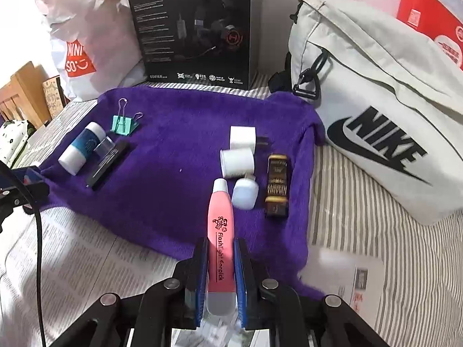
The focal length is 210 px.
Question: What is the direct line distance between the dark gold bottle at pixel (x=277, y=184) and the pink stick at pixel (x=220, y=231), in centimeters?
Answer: Around 10 cm, point to point.

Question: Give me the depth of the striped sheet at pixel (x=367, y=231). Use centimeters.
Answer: Depth: 18 cm.

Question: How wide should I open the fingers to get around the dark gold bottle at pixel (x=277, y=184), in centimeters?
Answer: My estimate is 2 cm.

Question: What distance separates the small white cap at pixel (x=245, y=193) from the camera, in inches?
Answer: Estimated at 7 in.

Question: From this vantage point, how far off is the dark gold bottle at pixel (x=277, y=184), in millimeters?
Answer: Maybe 202 mm.

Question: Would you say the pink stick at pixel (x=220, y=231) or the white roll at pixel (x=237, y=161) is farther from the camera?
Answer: The white roll is further away.

